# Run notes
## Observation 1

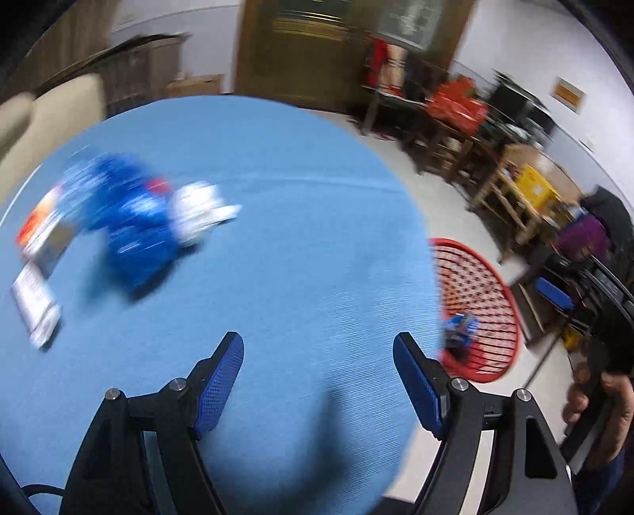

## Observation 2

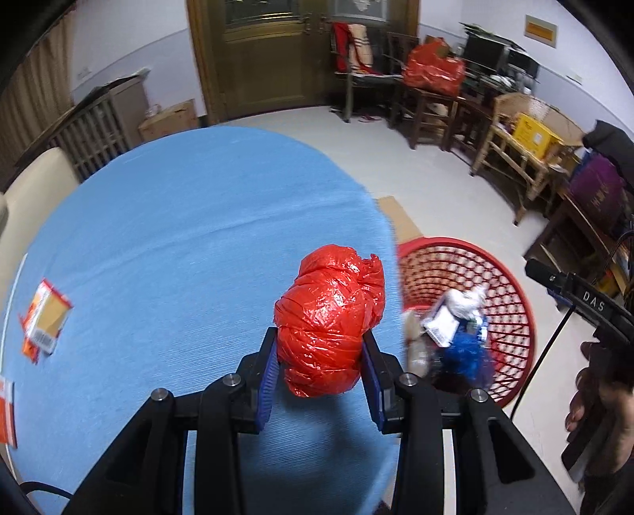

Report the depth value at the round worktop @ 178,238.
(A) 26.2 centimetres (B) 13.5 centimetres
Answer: A
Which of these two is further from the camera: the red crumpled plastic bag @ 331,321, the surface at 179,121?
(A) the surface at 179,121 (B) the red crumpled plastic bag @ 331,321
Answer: A
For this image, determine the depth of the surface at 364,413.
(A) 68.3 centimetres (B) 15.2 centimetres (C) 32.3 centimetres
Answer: B
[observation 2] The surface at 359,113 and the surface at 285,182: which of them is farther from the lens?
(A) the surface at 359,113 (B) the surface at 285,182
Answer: A
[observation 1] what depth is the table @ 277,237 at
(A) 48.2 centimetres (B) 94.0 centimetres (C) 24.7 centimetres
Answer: C
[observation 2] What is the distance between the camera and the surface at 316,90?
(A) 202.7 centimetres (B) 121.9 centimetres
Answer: A
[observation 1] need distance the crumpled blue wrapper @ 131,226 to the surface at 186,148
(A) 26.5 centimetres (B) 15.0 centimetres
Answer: A
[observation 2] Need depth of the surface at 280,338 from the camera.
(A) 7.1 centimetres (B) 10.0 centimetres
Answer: B
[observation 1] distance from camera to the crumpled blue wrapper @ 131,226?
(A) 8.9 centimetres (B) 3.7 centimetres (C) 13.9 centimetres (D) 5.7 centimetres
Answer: C
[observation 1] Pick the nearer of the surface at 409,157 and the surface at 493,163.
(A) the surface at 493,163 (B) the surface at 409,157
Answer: A
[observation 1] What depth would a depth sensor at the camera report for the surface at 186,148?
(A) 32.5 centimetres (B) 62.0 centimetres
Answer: A
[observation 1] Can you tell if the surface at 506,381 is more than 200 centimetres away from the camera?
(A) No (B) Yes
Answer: A
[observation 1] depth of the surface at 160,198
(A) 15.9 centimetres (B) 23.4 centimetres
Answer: A
